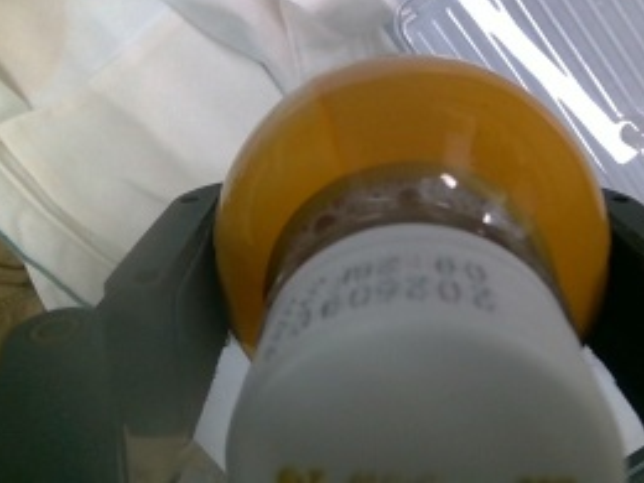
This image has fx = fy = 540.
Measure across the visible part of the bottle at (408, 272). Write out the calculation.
Actual span ≈ 6.1 cm
Edge pixels: (220, 281), (606, 264)
Span in pixels = √((606 − 220)² + (281 − 264)²) = 386 px
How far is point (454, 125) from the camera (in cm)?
7.7
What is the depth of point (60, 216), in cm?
28.9
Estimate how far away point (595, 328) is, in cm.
9.0
